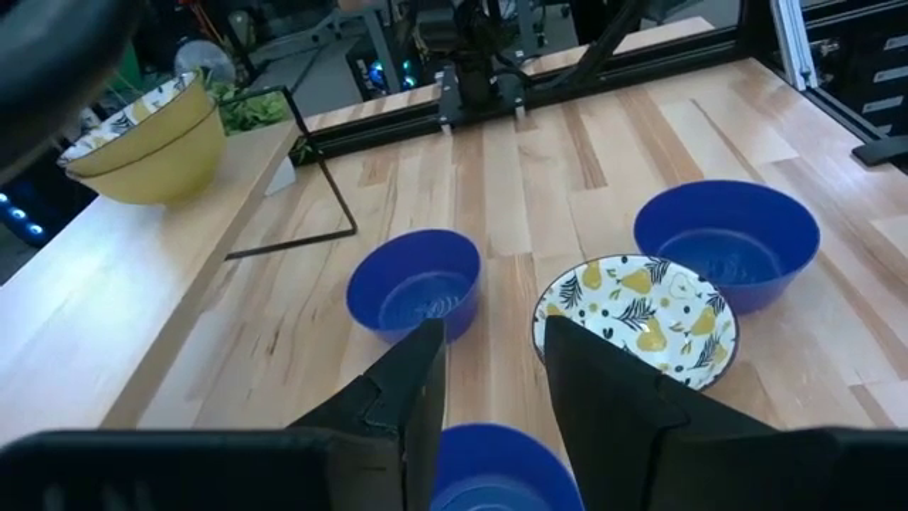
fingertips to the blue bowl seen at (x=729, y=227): 361 mm.
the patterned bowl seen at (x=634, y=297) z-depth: 340 mm.
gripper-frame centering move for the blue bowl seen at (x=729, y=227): Right 222 mm and down 51 mm.
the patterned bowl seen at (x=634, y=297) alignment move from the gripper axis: Right 120 mm and down 86 mm.
